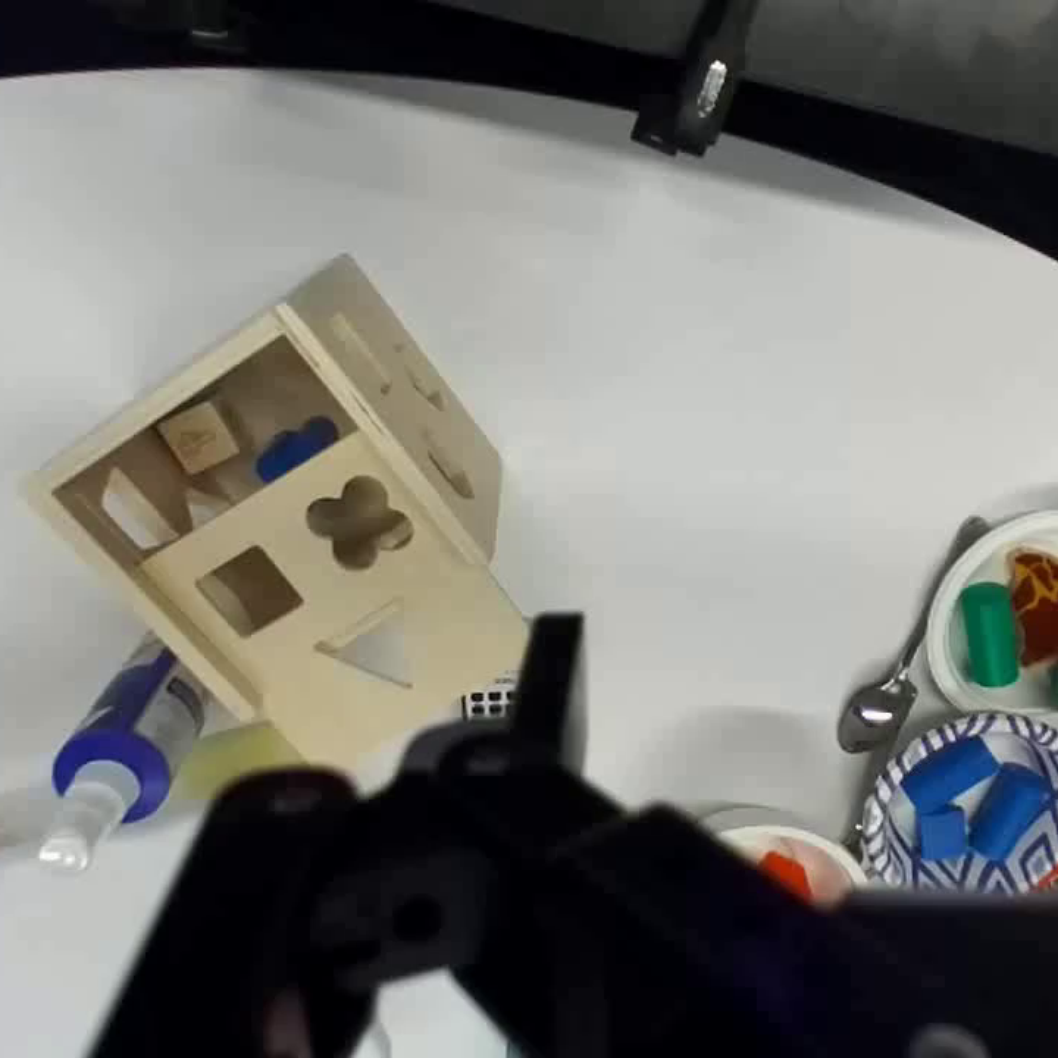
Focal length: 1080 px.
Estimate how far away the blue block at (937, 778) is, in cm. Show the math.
Actual span ≈ 6.0 cm
Opposite edges: (908, 798), (986, 748)
Span in pixels = sqrt((986 - 908)^2 + (798 - 748)^2) = 93 px
Distance = focal length * actual span / span in pixels = 1080 * 6.0 / 93 = 69.7 cm
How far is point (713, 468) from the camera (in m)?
0.626
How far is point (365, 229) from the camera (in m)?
0.555
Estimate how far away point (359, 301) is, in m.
0.533
